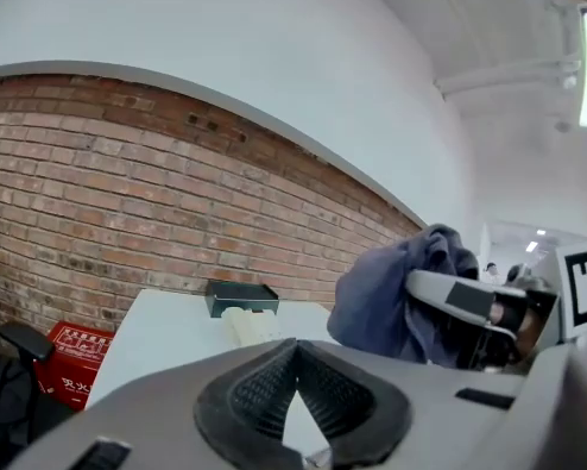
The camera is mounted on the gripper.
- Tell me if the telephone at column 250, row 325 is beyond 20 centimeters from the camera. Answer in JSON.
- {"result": true}
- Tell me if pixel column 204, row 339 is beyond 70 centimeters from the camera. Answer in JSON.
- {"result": false}
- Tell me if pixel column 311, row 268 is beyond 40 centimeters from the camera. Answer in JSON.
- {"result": true}
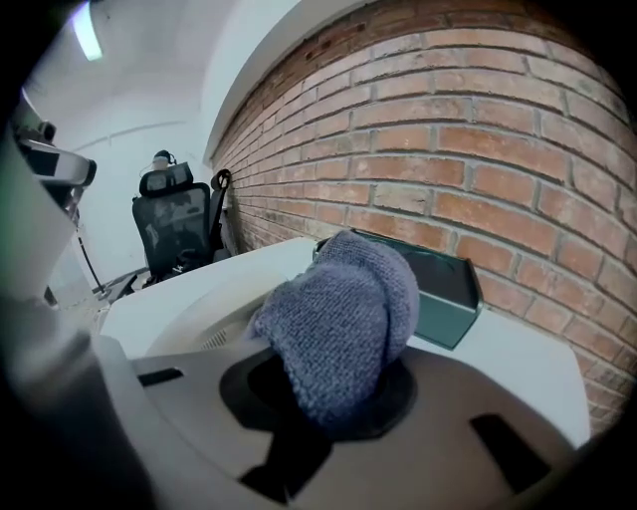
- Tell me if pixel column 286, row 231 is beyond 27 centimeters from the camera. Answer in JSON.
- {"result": true}
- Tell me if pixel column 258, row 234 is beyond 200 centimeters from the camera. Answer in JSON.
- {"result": false}
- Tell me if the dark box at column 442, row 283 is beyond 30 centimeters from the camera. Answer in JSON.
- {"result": false}
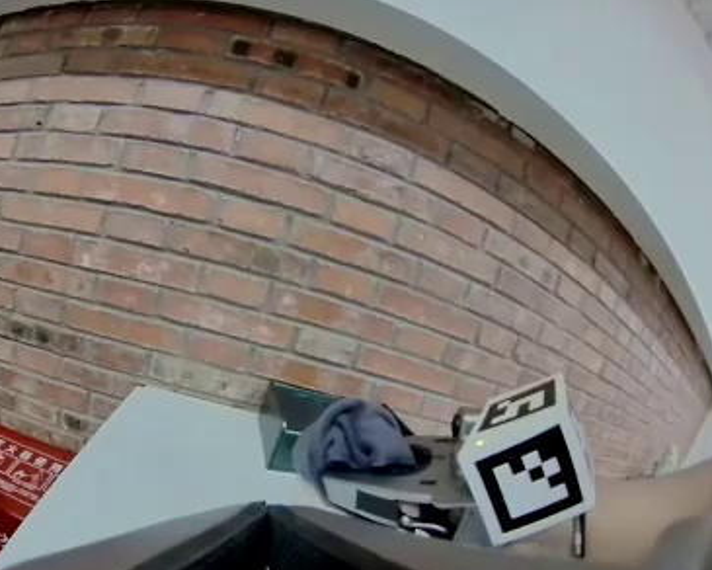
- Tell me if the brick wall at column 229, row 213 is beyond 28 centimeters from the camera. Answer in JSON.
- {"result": true}
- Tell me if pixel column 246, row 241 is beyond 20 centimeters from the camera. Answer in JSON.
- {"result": true}
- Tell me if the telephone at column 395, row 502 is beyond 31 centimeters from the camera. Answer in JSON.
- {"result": false}
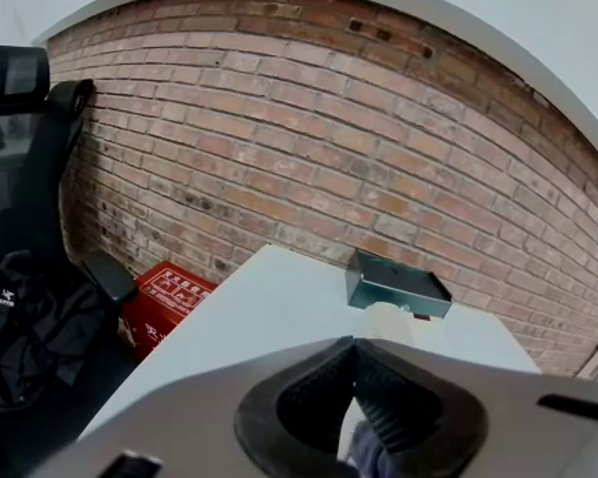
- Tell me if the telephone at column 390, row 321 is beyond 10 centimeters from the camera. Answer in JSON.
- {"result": true}
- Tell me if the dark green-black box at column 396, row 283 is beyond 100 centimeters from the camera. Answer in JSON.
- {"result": false}
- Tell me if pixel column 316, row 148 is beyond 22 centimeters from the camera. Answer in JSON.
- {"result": true}
